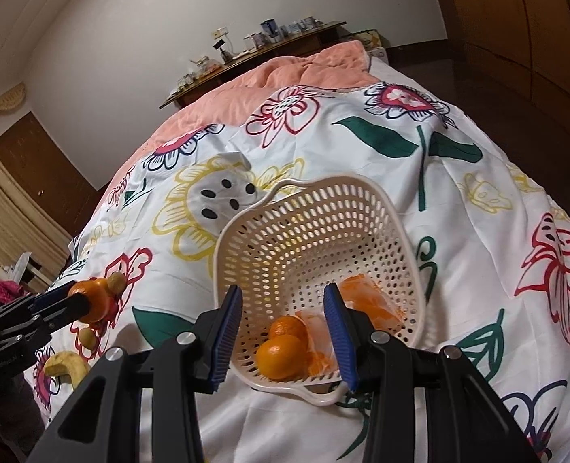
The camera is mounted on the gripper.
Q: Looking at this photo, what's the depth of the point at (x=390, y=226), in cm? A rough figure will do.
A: Around 18 centimeters
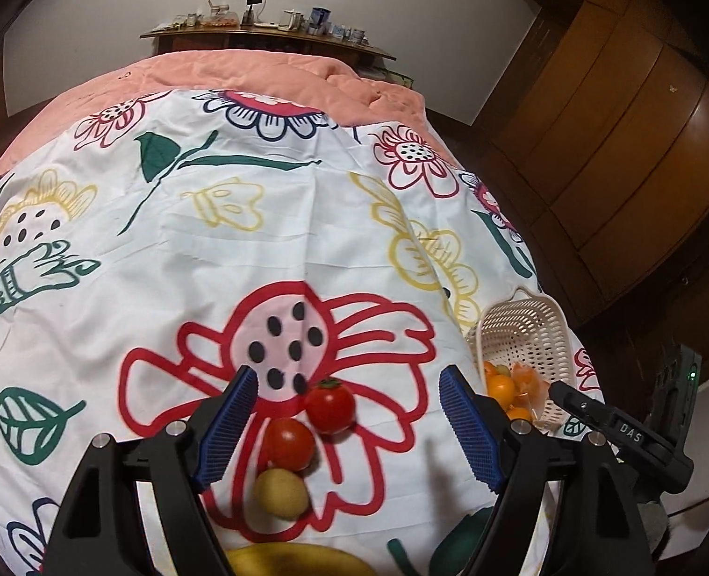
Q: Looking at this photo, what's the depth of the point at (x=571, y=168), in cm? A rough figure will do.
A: Around 135 centimeters
